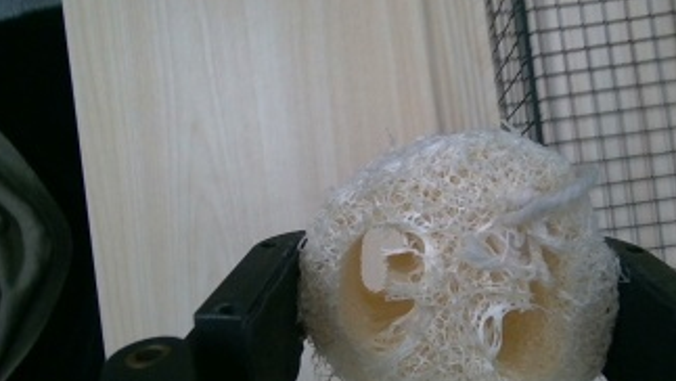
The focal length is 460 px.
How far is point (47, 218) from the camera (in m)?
0.356
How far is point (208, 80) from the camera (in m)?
0.264
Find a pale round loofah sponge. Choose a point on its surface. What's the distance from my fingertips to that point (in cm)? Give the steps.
Where the fingertips would meet: at (435, 254), depth ≈ 11.2 cm
Pale round loofah sponge: at (459, 264), depth ≈ 7.0 cm
Ahead = object depth − fingertip depth = 7.0 − 11.2 = -4.2 cm
Right of the fingertips ≈ 0.0 cm
Down from the fingertips ≈ -0.1 cm
Distance = √(ahead² + right² + down²) = √((-4.2)² + 0.0² + (-0.1)²) = 4.2 cm
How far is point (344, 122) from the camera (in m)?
0.261
